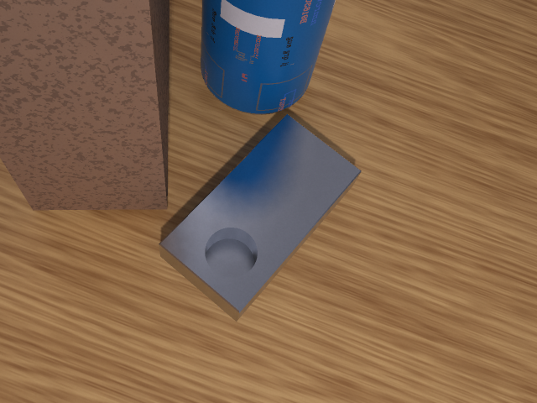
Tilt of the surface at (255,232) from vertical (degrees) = 89
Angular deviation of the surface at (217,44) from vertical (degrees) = 0
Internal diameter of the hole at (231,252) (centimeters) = 2.1
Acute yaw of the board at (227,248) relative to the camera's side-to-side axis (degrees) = 51
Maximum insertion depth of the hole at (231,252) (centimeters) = 1.3
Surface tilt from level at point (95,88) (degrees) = 90
